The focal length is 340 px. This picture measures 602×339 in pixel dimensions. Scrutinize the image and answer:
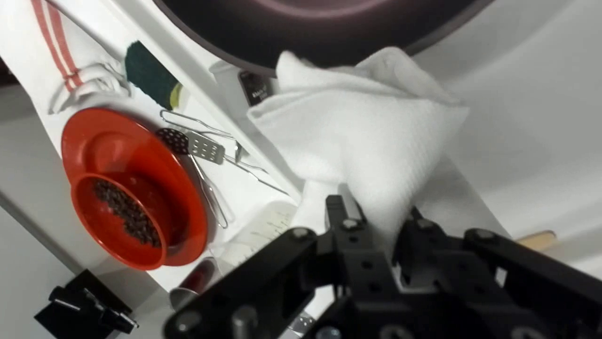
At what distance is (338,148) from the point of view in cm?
15.4

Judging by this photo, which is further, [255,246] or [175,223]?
[175,223]

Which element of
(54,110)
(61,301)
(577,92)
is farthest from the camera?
(61,301)

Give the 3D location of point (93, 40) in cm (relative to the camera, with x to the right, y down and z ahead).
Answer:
(-22.7, -14.2, 37.8)

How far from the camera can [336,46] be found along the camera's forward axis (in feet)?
0.847

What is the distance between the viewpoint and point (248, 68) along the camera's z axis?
256mm

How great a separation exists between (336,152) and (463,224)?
65mm

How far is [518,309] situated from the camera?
0.080m

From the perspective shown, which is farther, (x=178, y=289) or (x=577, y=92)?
(x=178, y=289)

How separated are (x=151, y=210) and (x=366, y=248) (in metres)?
0.385

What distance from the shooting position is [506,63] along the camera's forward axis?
242 millimetres

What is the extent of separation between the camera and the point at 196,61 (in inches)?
13.56

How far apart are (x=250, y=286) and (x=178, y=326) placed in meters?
0.021

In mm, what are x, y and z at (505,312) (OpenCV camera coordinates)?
(46, 32, 78)

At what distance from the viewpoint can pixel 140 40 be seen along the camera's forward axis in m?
0.336

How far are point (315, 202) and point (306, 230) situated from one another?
47mm

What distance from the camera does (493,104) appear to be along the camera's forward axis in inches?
10.16

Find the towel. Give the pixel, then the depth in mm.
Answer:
[362,132], 142 mm
